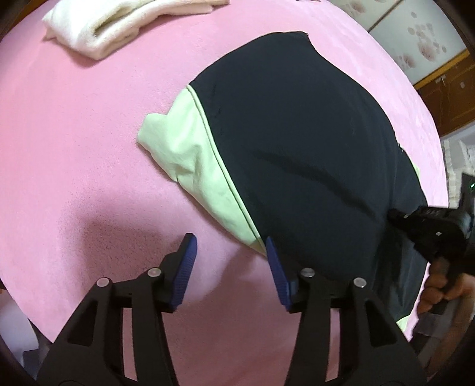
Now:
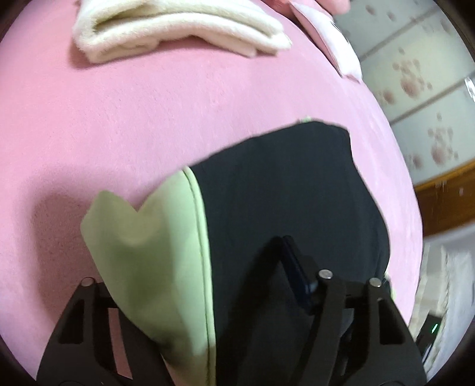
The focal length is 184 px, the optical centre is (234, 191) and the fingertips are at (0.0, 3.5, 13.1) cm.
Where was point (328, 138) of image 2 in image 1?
[288, 41]
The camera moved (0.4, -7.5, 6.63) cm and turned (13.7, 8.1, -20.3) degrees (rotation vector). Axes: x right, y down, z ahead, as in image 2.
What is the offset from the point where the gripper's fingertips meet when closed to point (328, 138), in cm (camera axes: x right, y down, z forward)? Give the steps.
In image 1: (288, 41)
Lens distortion: too large to triangulate
Depth ≈ 21.3 cm
Right of the camera ≈ 12.5 cm
Down from the camera ≈ -7.0 cm
Offset = (right, down, depth) - fingertips = (12.5, -7.0, 21.3) - (0.0, 3.5, 13.1) = (12.5, -10.5, 8.2) cm
Between the fingers? no
